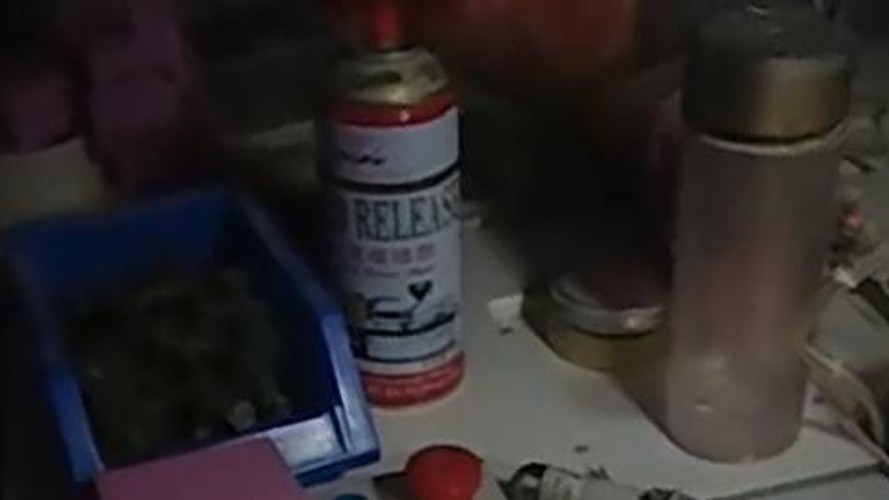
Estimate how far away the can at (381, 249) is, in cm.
57.8
